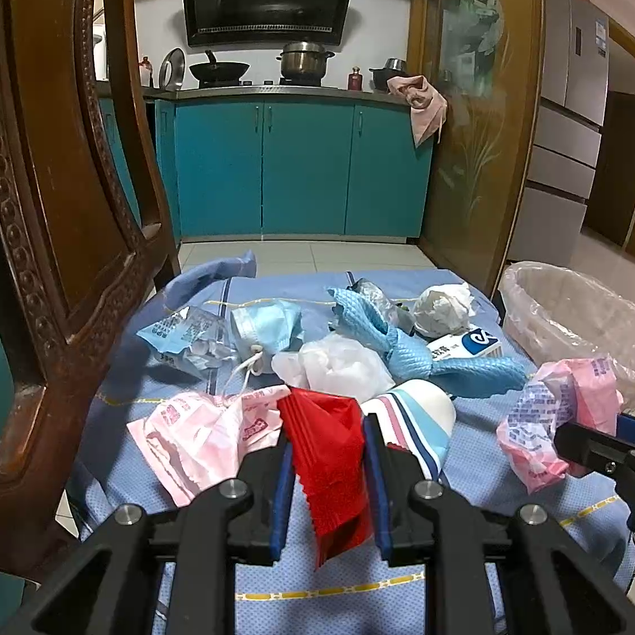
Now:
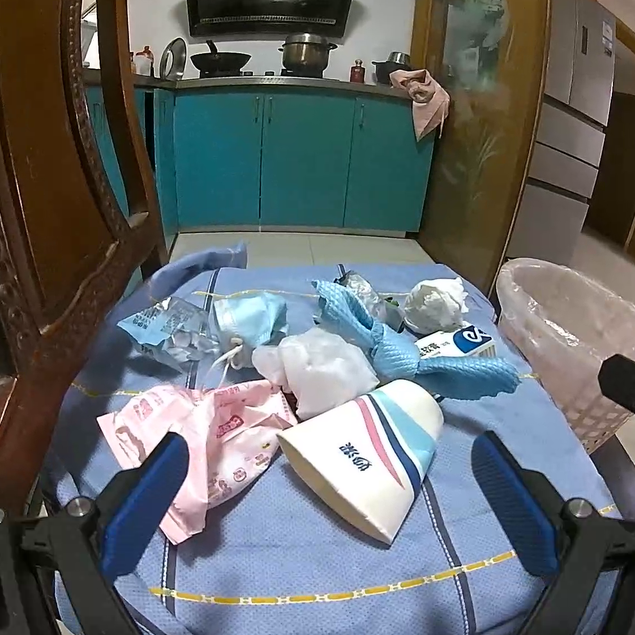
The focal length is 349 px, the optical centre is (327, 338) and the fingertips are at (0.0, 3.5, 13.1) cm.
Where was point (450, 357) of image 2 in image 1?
[460, 359]
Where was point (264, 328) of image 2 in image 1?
[282, 335]
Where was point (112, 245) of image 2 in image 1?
[129, 256]
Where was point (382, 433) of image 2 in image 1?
[406, 430]
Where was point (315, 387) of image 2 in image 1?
[335, 389]
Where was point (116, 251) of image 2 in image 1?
[133, 261]
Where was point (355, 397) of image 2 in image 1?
[375, 397]
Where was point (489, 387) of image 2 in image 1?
[499, 385]
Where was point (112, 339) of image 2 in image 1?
[129, 348]
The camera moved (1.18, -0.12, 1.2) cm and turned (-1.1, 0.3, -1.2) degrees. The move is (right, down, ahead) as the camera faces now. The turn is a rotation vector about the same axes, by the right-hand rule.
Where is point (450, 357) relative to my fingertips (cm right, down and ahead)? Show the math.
Same point in image 1: (460, 359)
Lens distortion: small
Corrected for the turn = (460, 359) rotated by (1.1, -0.3, 1.2) degrees = (457, 355)
Disparity in x = 457 - 450 = 7 px, too small to triangulate
Depth ≈ 23.1 cm
Right of the camera ≈ 8.5 cm
Down from the camera ≈ 1.4 cm
From the fingertips = (right, down, depth) - fingertips = (8.5, 1.4, 23.1) - (0.0, 3.5, 13.1) = (8.5, -2.1, 10.0) cm
If I closed now, would that point be between the fingertips? no
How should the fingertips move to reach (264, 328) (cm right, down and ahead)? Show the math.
Same point in image 1: (282, 335)
Lens distortion: too large to triangulate
Depth ≈ 26.8 cm
Right of the camera = (x - centre x) * depth / focal length = (264 - 327) * 26.8 / 349 = -4.8 cm
Down from the camera = (y - centre y) * depth / focal length = (328 - 338) * 26.8 / 349 = -0.8 cm
From the fingertips = (right, down, depth) - fingertips = (-4.8, -0.8, 26.8) - (0.0, 3.5, 13.1) = (-4.8, -4.3, 13.7) cm
If I closed now, would that point be between the fingertips? no
